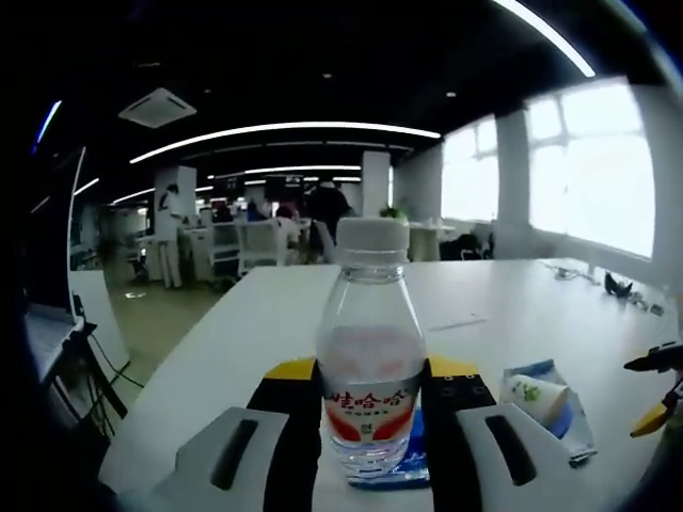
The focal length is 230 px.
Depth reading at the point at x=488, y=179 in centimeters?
~302 cm

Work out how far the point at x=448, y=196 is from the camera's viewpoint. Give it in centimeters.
~416 cm

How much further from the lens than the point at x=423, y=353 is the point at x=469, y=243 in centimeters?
~237 cm

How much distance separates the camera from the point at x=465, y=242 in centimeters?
~248 cm

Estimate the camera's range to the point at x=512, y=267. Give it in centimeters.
~102 cm

